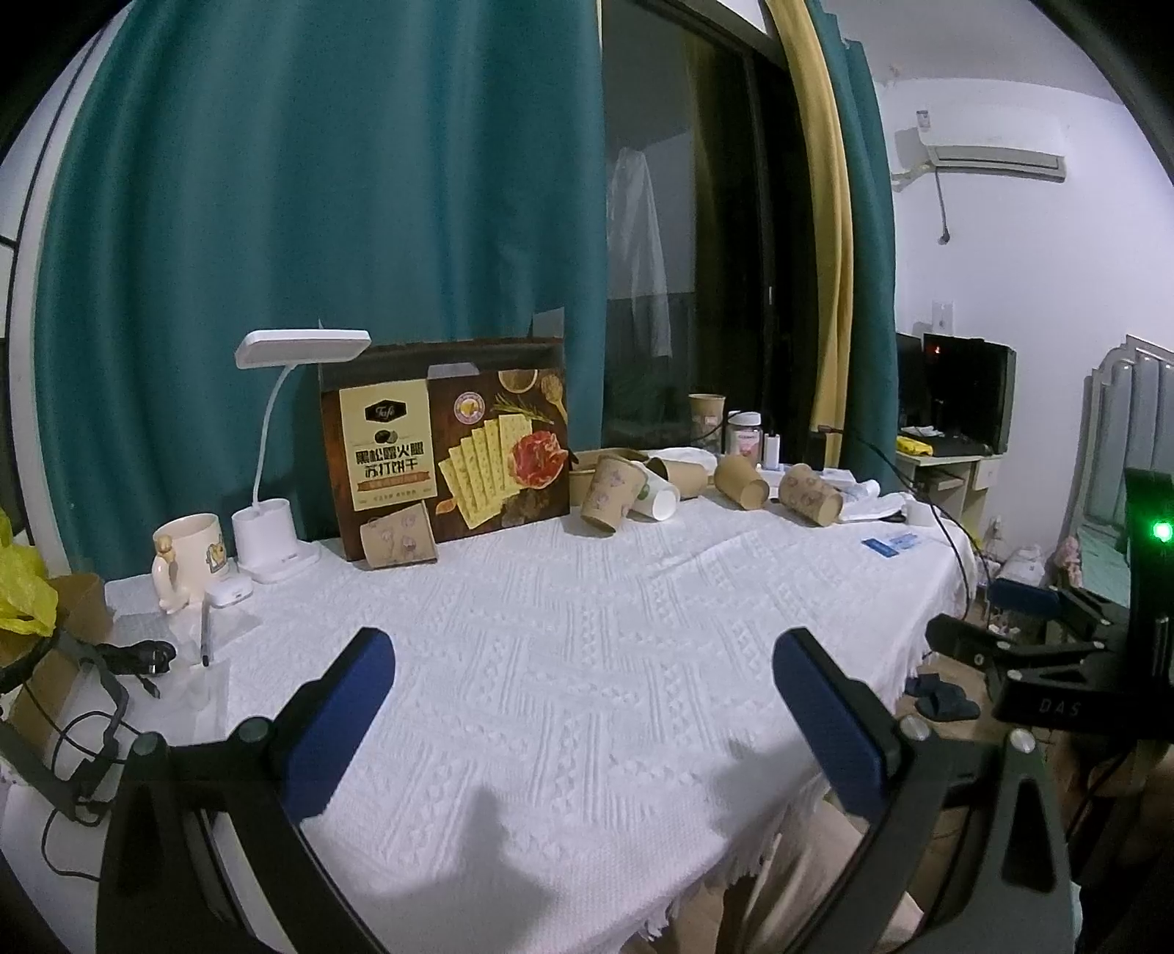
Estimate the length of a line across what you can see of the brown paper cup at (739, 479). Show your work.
Actual size: about 9.7 cm
Edges: (718, 464), (767, 500)
Size in pixels = sqrt((767 - 718)^2 + (500 - 464)^2) = 61 px
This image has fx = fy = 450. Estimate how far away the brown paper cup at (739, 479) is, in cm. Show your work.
Depth = focal length * actual size / size in pixels = 450 * 9.7 / 61 = 71.6 cm
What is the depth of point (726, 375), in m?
1.40
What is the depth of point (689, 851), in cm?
18.5
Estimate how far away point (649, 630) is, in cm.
39.7
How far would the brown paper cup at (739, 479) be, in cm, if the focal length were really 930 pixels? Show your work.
Depth = focal length * actual size / size in pixels = 930 * 9.7 / 61 = 147.9 cm
